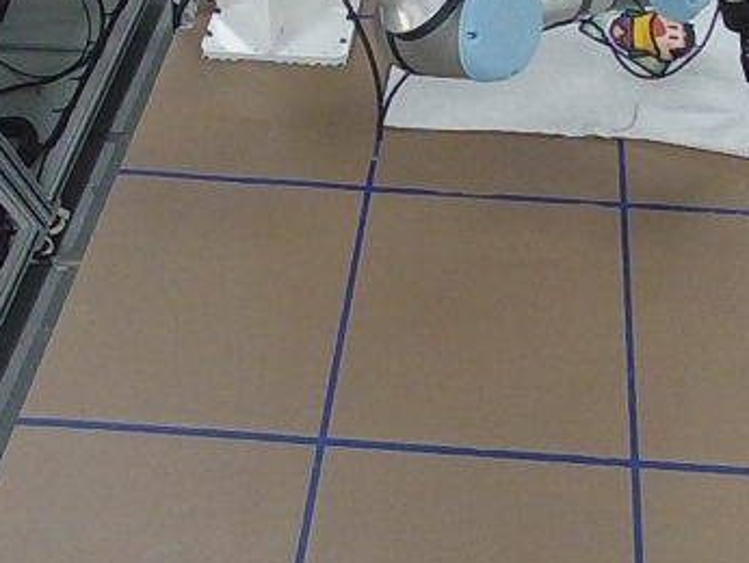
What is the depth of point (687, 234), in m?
1.207
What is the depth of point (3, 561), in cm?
93.9
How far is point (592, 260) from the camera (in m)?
1.181
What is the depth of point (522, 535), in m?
0.957
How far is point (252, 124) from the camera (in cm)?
133.8
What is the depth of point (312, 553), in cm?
94.6
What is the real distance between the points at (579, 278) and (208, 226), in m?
0.563
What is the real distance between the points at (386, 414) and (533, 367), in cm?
20.6
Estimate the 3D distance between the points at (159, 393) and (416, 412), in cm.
34.3
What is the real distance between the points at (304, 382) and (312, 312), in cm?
10.5
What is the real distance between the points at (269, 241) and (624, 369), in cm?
54.9
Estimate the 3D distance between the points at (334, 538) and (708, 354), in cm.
54.4
